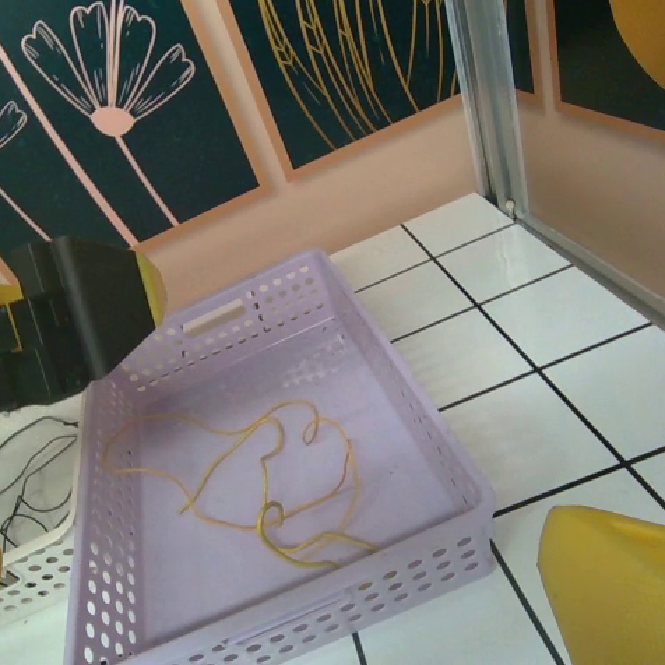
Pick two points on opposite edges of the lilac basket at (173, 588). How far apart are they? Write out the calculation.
Actual size: about 25.3 cm
Edge pixels: (75, 552), (428, 399)
Size in pixels = sqrt((428 - 75)^2 + (552 - 399)^2) = 385 px
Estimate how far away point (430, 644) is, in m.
0.316
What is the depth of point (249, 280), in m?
0.547
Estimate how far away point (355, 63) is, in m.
0.587
